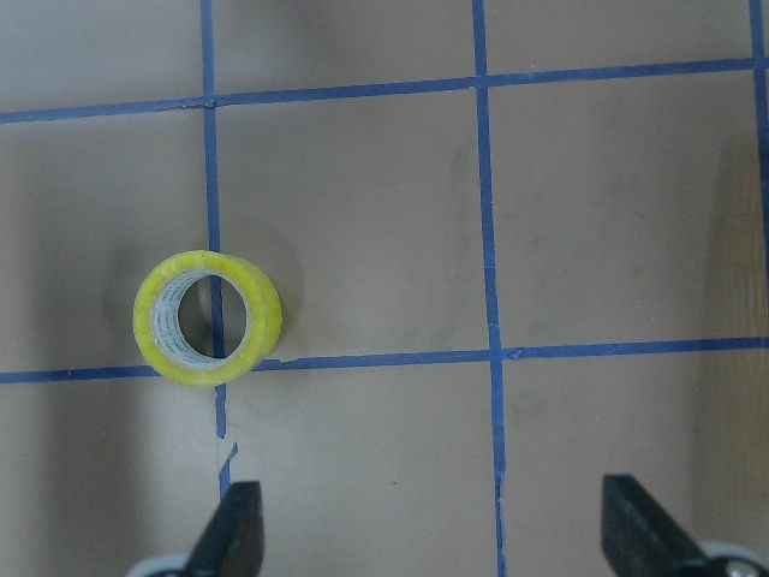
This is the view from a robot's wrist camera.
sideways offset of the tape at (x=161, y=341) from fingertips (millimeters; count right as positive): -197
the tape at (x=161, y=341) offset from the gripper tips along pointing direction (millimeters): 289
